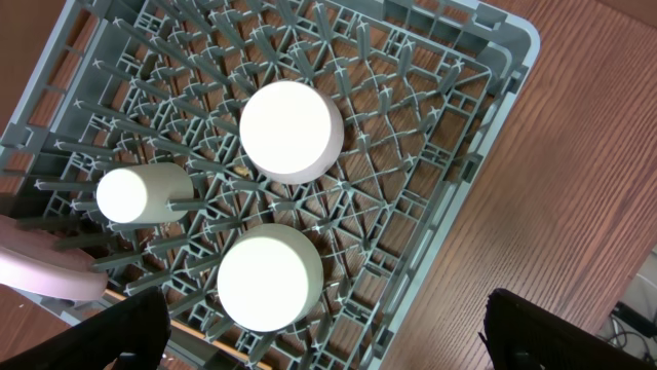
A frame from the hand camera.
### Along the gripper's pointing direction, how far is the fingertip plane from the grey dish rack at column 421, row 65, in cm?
Ignoring sideways offset, the grey dish rack at column 421, row 65 is ahead of the fingertips along the tool axis by 37.2 cm.

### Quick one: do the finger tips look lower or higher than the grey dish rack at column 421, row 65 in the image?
In the image, the finger tips appear lower than the grey dish rack at column 421, row 65.

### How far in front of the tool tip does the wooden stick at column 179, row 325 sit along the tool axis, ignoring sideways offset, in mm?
Only counting the approach direction, the wooden stick at column 179, row 325 is forward of the fingertip plane by 231 mm.

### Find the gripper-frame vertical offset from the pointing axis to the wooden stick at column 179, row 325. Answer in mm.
The up/down move of the end effector in its own frame that lines it up with the wooden stick at column 179, row 325 is 263 mm down.

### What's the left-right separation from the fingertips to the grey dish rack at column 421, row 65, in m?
The TCP must translate sideways to align with the grey dish rack at column 421, row 65, by 0.118 m to the right.

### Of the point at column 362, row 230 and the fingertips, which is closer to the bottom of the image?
The fingertips are nearer the bottom of the image than the point at column 362, row 230.

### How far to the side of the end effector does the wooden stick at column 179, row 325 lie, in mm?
Taken left-right from the claw, the wooden stick at column 179, row 325 is located 186 mm to the left.

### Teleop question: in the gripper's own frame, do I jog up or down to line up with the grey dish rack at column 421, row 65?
In the gripper's own frame, pointing straight at the grey dish rack at column 421, row 65 requires the gripper to move up.

